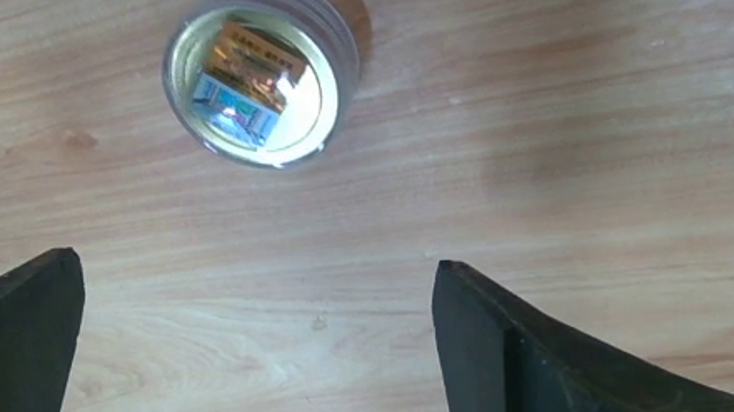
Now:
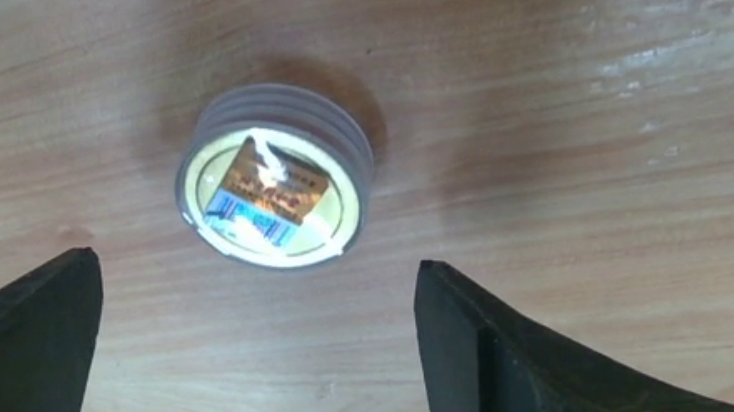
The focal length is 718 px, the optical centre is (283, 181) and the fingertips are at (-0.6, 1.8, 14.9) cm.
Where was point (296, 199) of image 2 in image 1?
[276, 83]
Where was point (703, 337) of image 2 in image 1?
[702, 266]
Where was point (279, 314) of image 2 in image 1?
[274, 231]
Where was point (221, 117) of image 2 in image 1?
[207, 1]
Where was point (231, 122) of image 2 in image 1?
[215, 4]
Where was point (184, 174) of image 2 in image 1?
[170, 57]
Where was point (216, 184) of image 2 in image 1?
[199, 67]
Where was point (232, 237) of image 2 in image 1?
[217, 128]
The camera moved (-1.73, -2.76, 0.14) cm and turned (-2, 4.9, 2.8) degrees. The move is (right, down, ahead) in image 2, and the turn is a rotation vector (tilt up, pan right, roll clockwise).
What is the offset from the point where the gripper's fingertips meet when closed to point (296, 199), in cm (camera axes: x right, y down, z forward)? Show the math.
In image 1: (276, 83)
Lens distortion: small
Without the rotation = (276, 83) rotated by (2, -4.9, -2.8) degrees = (209, 59)
Shift in y = 59 - 199 = -140 px
Pixels from centre = 59 - 181 = -122 px
Depth = (focal length · move down - pixels from centre · move ahead) / shift = (718 · (-2.76) - (-122) · 0.14) / (-140) = (-1981.68 - (-17.08)) / (-140) = -1964.6 / (-140) = 14.0 cm
Right of the camera = (x - centre x) · depth / focal length = (296 - 283) · 14.0 / 718 = 0.3 cm
Down from the camera = (y - centre y) · depth / focal length = (199 - 181) · 14.0 / 718 = 0.4 cm
Offset = (right, down, depth) - fingertips = (0.3, 0.4, 14.0) - (-0.6, 1.8, 14.9) = (0.9, -1.4, -0.9) cm
Would the fingertips close on that exact spot? maybe
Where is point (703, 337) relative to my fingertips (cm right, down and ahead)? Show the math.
In image 1: (702, 266)
Lens distortion: small
Without the rotation = (702, 266) rotated by (2, -4.9, -2.8) degrees = (625, 219)
Shift in y = 219 - 337 = -118 px
Pixels from centre = 219 - 181 = 38 px
Depth = (focal length · move down - pixels from centre · move ahead) / shift = (718 · (-2.76) - 38 · 0.14) / (-118) = (-1981.68 - 5.32) / (-118) = -1987 / (-118) = 16.8 cm
Right of the camera = (x - centre x) · depth / focal length = (703 - 283) · 16.8 / 718 = 9.8 cm
Down from the camera = (y - centre y) · depth / focal length = (337 - 181) · 16.8 / 718 = 3.7 cm
Offset = (right, down, depth) - fingertips = (9.8, 3.7, 16.8) - (-0.6, 1.8, 14.9) = (10.4, 1.9, 1.9) cm
Would the fingertips close on that exact spot? no
